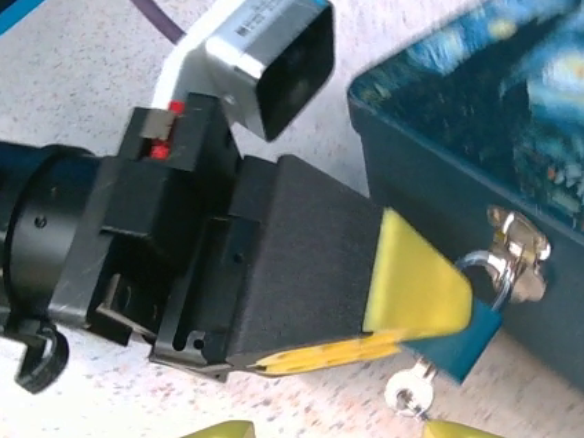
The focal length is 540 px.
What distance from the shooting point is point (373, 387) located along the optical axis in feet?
0.75

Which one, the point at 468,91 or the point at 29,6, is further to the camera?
the point at 29,6

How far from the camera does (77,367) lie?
11.54 inches

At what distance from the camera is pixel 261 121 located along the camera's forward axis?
0.19 metres

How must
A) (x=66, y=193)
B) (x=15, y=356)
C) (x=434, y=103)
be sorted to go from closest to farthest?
(x=66, y=193) < (x=434, y=103) < (x=15, y=356)

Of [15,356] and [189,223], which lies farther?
[15,356]

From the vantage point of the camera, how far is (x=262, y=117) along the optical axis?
0.19 m

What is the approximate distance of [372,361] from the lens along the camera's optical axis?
0.23 meters

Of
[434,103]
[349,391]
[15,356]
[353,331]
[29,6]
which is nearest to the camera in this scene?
[353,331]

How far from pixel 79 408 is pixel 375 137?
205mm

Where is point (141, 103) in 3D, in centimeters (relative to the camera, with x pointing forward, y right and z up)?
(41.9, -11.3, 8.6)

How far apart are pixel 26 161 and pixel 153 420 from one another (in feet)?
0.48

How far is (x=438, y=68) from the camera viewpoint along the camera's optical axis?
0.20m

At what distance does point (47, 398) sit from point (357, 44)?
11.31 inches

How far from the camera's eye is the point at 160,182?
0.438ft

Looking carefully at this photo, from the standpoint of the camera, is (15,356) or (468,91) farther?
(15,356)

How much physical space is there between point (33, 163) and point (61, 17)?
0.46 metres

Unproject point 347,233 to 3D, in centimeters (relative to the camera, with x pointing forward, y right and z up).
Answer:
(14.8, 1.6, -0.4)

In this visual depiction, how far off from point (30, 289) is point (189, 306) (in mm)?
48

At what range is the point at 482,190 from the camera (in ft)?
0.53

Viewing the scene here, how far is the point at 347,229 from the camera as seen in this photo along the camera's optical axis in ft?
0.49

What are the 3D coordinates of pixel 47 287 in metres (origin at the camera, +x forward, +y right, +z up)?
(0.157, -0.069, -0.020)

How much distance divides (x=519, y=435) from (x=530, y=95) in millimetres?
127
